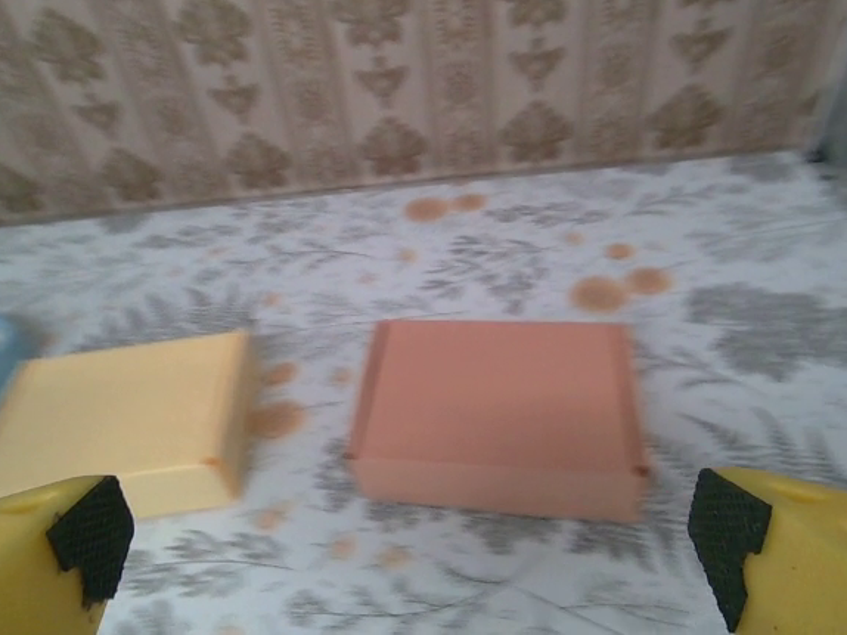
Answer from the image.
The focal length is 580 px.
The physical width of the box near x=496, y=417 comes out to 150 mm.
Relative to the camera, the box near x=496, y=417 sits at a depth of 308 mm.
